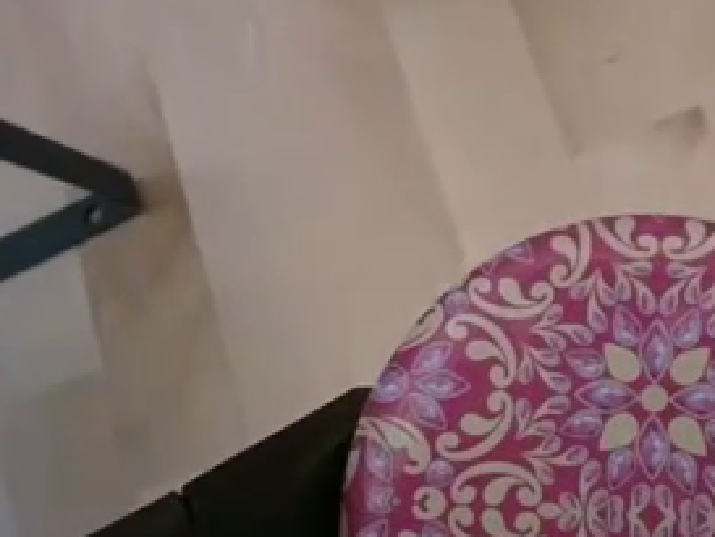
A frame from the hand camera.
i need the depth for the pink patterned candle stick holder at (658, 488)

7.7cm

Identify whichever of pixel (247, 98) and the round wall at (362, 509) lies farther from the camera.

Pixel (247, 98)

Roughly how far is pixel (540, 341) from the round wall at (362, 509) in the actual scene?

2.4cm

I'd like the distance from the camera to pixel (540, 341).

8.3cm

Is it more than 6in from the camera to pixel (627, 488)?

No

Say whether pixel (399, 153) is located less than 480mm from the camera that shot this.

Yes

